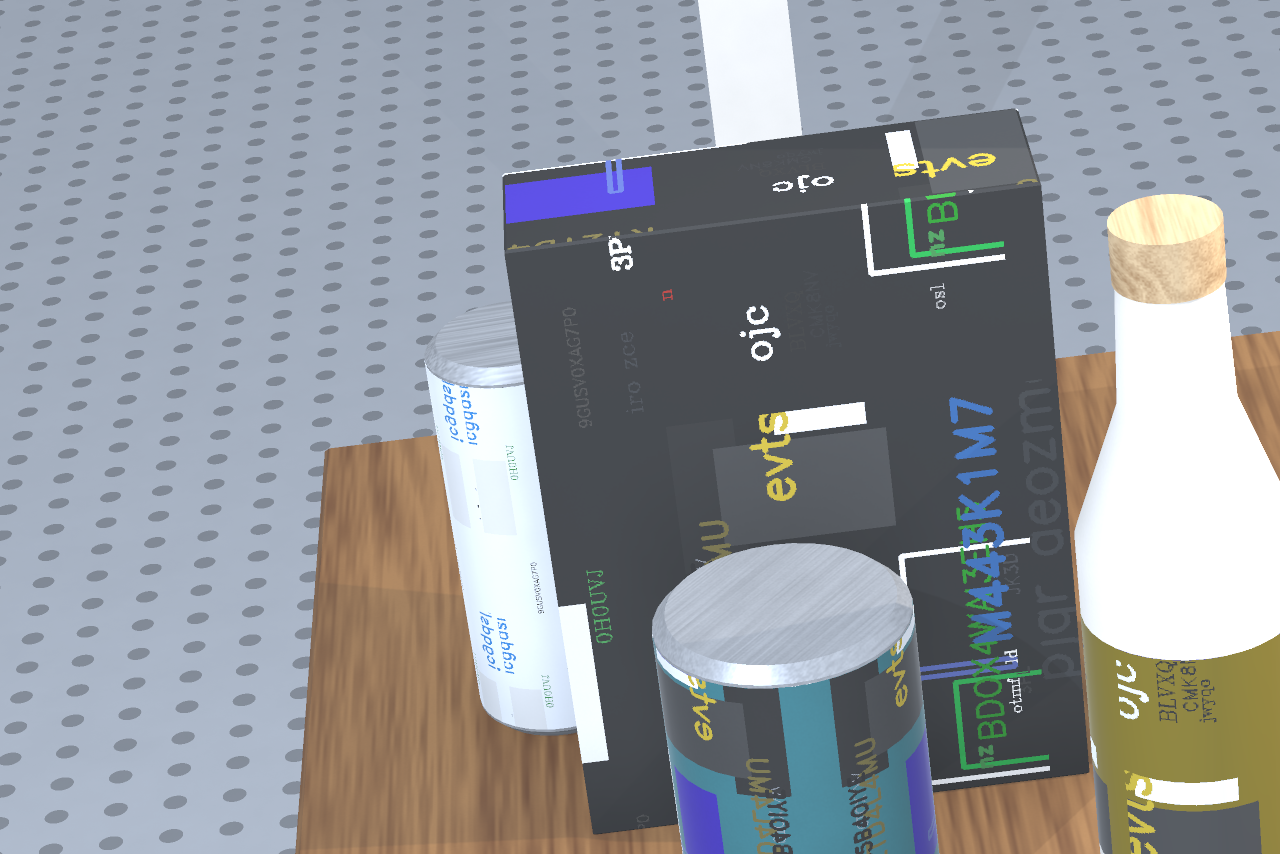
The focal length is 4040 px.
Along the camera's viewing axis, the spot at [1083, 709] is 122.9 centimeters out.
Relative to the camera, the bottle located at [1180, 559] sits at a depth of 106.4 centimeters.
A string stretched from the bottle located at [1180, 559] to the spot at [1083, 709] would measure 17.3 centimeters.
Of the spot at [675, 702] and the spot at [282, 690], the camera is farther from the spot at [282, 690].
From the lens, the box located at [804, 417] is about 117.8 centimeters away.
The spot at [667, 402] is at a depth of 117.4 centimeters.
The direct distance between the spot at [282, 690] and the box located at [804, 417] works out to 161.9 centimeters.
